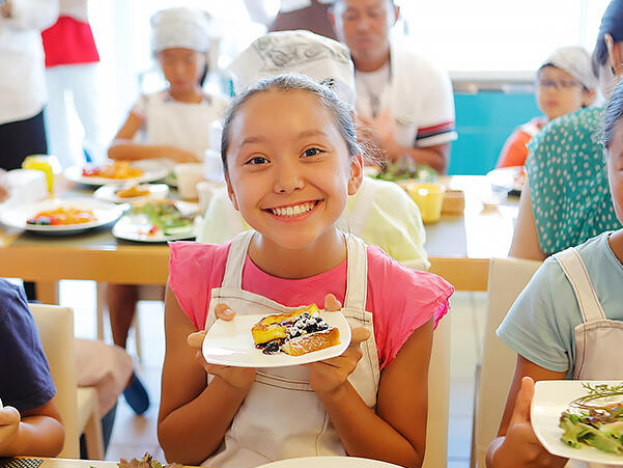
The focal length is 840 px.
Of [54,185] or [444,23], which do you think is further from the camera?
[444,23]

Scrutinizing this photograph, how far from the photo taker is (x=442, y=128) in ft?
11.1

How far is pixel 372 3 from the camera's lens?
3139 mm

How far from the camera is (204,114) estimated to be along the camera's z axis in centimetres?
368

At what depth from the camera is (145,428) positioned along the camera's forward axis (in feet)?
9.70

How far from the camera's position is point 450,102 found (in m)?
3.43

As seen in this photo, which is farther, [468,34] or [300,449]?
[468,34]

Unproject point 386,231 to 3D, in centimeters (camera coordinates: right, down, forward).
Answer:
(16, 0, 186)

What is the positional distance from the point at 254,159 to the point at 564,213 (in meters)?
0.90

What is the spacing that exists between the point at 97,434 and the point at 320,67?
1144 millimetres

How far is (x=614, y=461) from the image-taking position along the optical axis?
0.98 meters

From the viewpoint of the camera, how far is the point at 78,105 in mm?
5285

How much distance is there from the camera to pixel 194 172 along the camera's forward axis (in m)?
2.70

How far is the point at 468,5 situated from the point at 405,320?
15.4 ft

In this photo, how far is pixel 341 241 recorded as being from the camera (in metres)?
1.49

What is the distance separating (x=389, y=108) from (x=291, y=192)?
207 centimetres

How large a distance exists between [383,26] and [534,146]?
137cm

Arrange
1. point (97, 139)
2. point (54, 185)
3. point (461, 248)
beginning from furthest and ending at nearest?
point (97, 139), point (54, 185), point (461, 248)

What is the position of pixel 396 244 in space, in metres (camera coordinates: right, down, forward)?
(0.19, 0.02, 1.85)

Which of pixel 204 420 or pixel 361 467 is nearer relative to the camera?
pixel 361 467

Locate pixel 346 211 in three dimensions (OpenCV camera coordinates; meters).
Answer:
(0.08, -0.05, 1.88)

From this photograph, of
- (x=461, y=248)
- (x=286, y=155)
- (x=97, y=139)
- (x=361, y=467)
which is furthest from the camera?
(x=97, y=139)

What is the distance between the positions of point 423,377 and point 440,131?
211 cm
